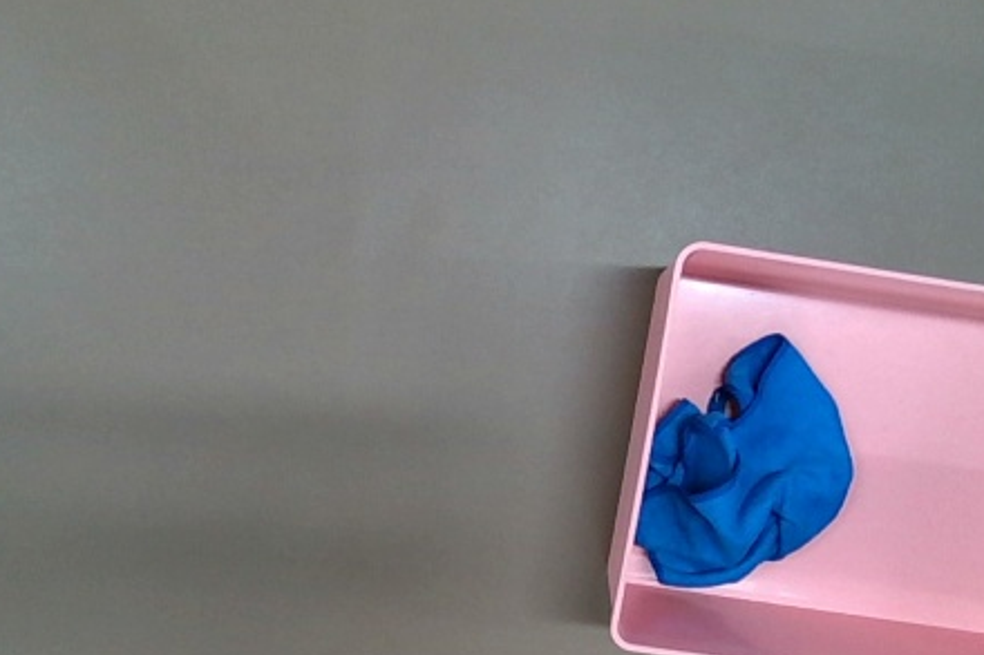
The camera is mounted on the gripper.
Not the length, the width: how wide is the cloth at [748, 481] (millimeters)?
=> Around 159 millimeters across.
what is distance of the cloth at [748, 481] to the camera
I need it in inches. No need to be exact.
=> The depth is 22 inches.
